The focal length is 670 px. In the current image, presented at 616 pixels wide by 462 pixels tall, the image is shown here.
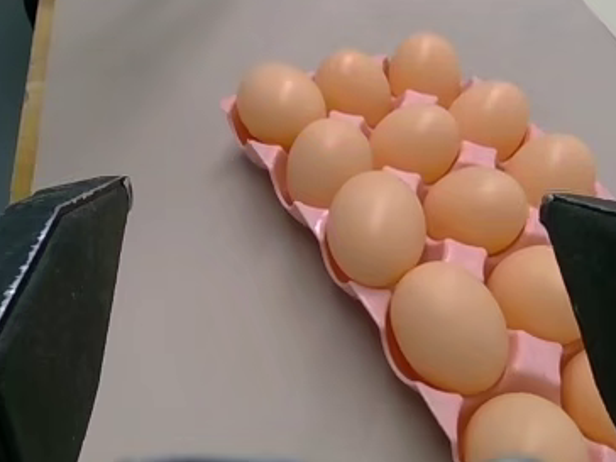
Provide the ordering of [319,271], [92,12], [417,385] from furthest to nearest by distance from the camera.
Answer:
[92,12], [319,271], [417,385]

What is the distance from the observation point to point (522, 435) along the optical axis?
226mm

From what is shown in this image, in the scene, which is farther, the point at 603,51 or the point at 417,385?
the point at 603,51

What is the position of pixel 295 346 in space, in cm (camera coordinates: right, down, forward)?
(-0.5, 4.7, 28.4)

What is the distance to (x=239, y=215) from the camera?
325mm

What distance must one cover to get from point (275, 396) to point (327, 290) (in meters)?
0.057

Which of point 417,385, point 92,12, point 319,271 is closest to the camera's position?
point 417,385

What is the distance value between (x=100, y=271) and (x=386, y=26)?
15.37 inches

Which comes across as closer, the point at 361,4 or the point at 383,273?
the point at 383,273

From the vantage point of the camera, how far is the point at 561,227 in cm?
10.0

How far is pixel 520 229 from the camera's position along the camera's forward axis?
28.9 cm

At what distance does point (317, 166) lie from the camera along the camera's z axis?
29.4 centimetres

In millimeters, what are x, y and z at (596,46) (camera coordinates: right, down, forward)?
(201, -128, 455)

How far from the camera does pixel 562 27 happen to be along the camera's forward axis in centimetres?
46.5

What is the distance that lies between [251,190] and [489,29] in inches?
8.95

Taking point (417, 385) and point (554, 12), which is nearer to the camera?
point (417, 385)

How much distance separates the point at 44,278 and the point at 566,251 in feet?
0.234

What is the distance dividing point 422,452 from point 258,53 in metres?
0.254

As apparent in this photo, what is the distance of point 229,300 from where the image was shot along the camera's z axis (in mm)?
294

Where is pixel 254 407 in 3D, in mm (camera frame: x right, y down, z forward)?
(-21, 67, 265)

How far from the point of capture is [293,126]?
0.319m

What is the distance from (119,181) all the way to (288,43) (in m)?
0.340

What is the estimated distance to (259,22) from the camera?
1.407 feet
